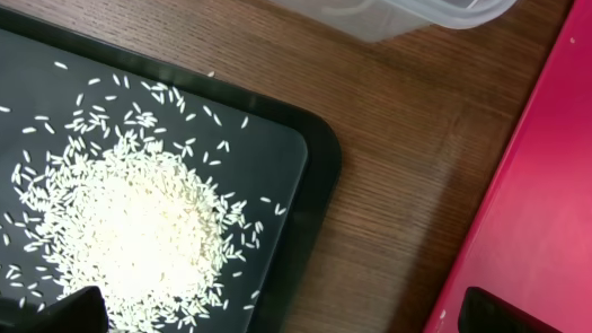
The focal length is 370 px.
Operator: how far is the black tray at (286, 150) in front of gripper along the direction its pointing
Robot: 12.7 cm
Operator: If we only count the gripper's forward direction, how far is the red serving tray at (554, 250) from the fingertips?
Robot: 12.6 cm
Operator: what's the side-to-side gap from the fingers to the red serving tray at (554, 250)
Robot: 18.1 cm to the right
